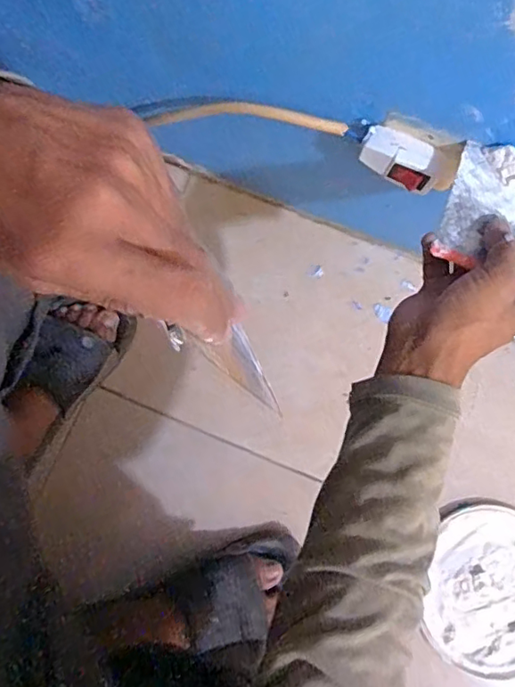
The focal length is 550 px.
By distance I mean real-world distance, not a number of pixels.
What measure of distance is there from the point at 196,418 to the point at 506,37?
52.1 cm

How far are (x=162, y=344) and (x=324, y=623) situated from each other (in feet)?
1.401

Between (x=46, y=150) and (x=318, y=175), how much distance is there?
1.750 ft

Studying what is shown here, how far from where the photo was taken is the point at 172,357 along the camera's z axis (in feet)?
2.240

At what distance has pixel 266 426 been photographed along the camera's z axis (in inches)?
26.35

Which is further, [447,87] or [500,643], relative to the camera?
[500,643]

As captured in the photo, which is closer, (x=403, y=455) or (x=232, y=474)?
(x=403, y=455)

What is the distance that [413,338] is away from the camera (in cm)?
34.1

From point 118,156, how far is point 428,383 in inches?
8.81

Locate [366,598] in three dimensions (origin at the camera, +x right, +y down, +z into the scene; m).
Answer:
(0.060, 0.137, 0.308)

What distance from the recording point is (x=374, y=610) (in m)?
0.305

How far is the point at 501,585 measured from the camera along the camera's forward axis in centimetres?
63.3

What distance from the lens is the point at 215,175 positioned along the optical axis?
694mm

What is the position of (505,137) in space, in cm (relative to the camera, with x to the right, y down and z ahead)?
(17.9, -14.9, 37.7)

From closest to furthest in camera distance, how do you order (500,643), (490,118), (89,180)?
(89,180) → (490,118) → (500,643)

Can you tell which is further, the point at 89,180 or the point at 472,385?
the point at 472,385

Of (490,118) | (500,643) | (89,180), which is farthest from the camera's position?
(500,643)

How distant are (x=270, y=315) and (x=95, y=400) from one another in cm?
23.4

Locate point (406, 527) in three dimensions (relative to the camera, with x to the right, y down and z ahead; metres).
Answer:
(0.084, 0.102, 0.314)

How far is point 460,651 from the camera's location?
2.055 feet

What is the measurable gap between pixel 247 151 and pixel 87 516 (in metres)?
0.471

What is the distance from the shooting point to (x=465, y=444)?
2.152 feet

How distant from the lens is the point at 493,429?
2.163 ft
